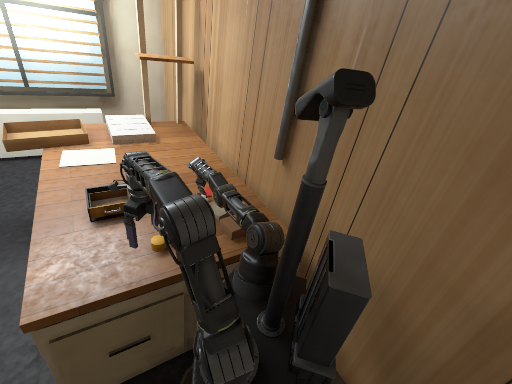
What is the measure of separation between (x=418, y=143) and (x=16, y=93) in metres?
3.826

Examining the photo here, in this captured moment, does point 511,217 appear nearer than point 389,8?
Yes

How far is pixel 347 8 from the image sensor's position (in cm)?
108.0

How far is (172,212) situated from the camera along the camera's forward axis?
0.465 metres

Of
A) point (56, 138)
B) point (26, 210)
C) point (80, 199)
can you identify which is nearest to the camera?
point (80, 199)

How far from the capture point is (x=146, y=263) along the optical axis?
46.67 inches

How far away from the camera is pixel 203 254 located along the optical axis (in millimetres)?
493

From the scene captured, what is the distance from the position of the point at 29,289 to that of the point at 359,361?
60.77 inches

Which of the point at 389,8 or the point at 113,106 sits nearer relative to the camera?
the point at 389,8

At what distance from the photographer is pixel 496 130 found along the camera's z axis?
0.748 metres

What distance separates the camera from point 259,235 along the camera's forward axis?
0.858 meters

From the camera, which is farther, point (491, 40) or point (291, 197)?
point (291, 197)

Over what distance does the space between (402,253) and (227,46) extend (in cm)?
182.8

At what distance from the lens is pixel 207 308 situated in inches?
20.03

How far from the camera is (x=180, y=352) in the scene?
5.065 ft

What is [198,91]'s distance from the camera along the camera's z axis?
103.09 inches

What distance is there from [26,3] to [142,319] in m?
3.256

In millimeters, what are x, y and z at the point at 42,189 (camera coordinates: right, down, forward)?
(-1249, -15, 1520)

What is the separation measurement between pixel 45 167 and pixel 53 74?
6.188ft

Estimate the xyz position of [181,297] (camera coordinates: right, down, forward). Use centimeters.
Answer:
(-35.9, 50.8, 125.2)

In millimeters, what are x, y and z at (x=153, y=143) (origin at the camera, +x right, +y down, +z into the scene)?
(-897, -424, 2273)

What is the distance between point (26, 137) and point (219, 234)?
1813 mm

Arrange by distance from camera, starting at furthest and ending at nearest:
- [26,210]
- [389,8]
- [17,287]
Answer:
[26,210]
[17,287]
[389,8]
